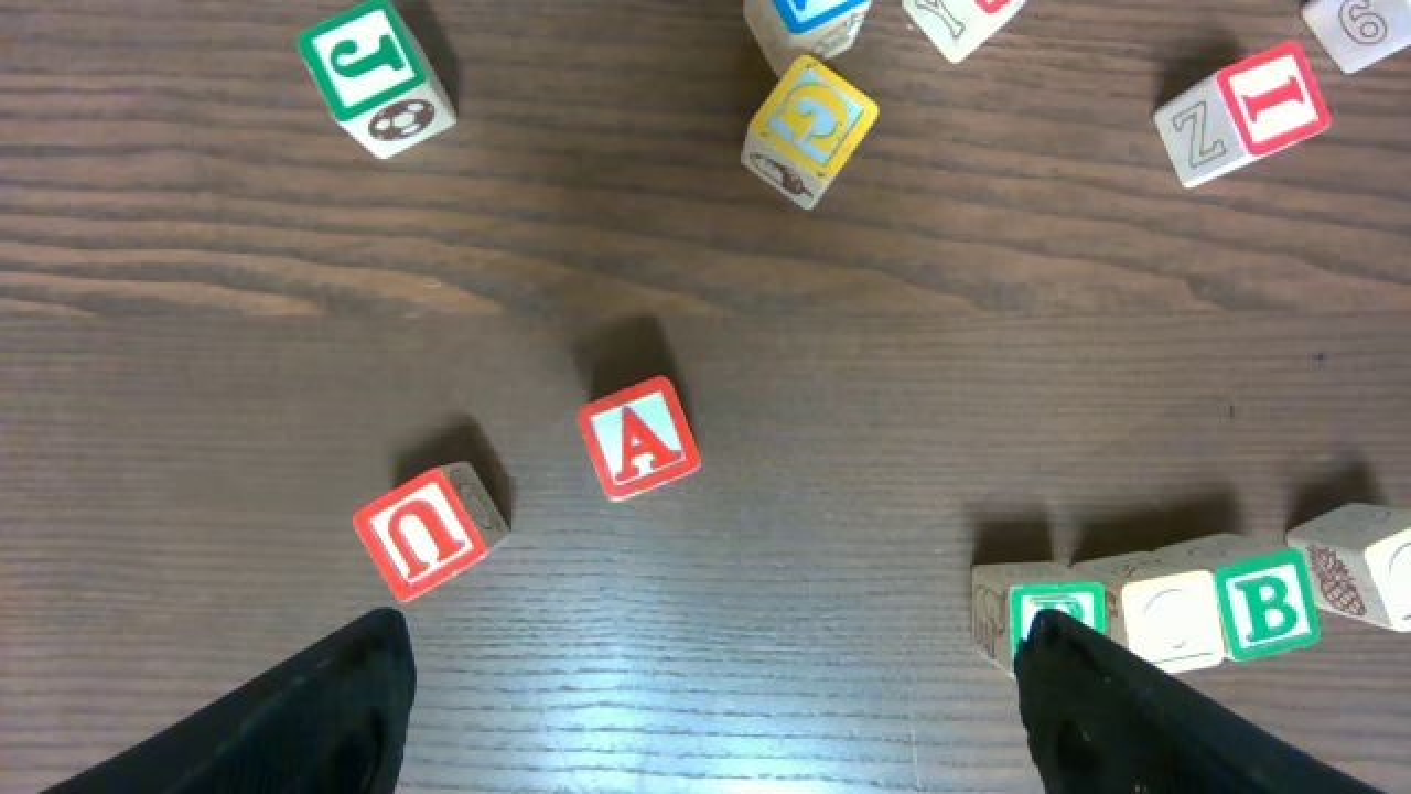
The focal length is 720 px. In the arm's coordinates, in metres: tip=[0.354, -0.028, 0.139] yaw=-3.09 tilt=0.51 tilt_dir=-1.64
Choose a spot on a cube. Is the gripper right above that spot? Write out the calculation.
Cube: at (1251, 109)
Spot straight below the gripper: (679, 519)
Offset right in the picture ≈ 0.177 m
Offset up in the picture ≈ 0.133 m
Picture right, in the arm's axes = (cos(yaw), sin(yaw)) = (cos(-3.09), sin(-3.09)) = (-0.999, -0.052)
Picture up, in the arm's axes = (-sin(yaw), cos(yaw)) = (0.052, -0.999)
Move = offset right × picture right + offset up × picture up = 0.177 × (-0.999, -0.052) + 0.133 × (0.052, -0.999) = (-0.170, -0.142) m
New position = tip + move = (0.354, -0.028) + (-0.170, -0.142) = (0.184, -0.170) m
Distance to move = √((-0.170)² + (-0.142)²) = 0.222 m
Lined up (within 0.02 m)? 0.222 ≥ 0.02, so no
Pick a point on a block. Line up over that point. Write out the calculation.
Block: at (364, 58)
Spot straight below the gripper: (679, 519)
Offset right in the picture ≈ -0.096 m
Offset up in the picture ≈ 0.140 m
Picture right, in the arm's axes = (cos(yaw), sin(yaw)) = (cos(-3.09), sin(-3.09)) = (-0.999, -0.052)
Picture up, in the arm's axes = (-sin(yaw), cos(yaw)) = (0.052, -0.999)
Move = offset right × picture right + offset up × picture up = -0.096 × (-0.999, -0.052) + 0.140 × (0.052, -0.999) = (0.103, -0.135) m
New position = tip + move = (0.354, -0.028) + (0.103, -0.135) = (0.457, -0.163) m
Distance to move = √(0.103² + (-0.135)²) = 0.170 m
Lined up to begin with (within 0.02 m)? 0.170 ≥ 0.02, so no
